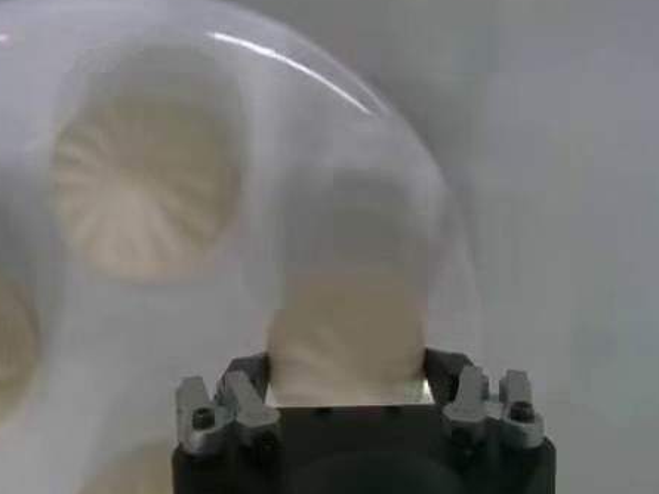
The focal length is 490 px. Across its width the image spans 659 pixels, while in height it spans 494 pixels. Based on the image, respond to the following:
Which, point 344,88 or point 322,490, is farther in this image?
point 344,88

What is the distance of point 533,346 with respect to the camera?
0.295 m

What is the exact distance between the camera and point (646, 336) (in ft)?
1.031

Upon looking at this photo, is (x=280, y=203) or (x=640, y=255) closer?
(x=280, y=203)

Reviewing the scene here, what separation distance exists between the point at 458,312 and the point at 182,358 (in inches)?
5.75

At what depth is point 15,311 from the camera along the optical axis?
0.221m

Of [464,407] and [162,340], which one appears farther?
[162,340]

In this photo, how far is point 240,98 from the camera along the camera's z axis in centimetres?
23.7

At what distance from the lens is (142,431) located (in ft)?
0.790

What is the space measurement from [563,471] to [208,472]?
261 millimetres

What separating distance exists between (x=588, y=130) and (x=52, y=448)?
0.344 meters

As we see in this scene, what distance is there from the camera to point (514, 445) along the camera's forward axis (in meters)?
0.151

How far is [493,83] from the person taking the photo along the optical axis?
0.282 m

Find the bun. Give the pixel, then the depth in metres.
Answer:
(348,340), 0.227 metres

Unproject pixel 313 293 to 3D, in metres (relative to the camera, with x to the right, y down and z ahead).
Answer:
(-0.008, 0.022, 0.233)

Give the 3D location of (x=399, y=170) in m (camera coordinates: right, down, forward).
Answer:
(0.036, -0.039, 0.251)

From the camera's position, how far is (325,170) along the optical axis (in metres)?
0.251

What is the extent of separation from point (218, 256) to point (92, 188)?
0.214 ft
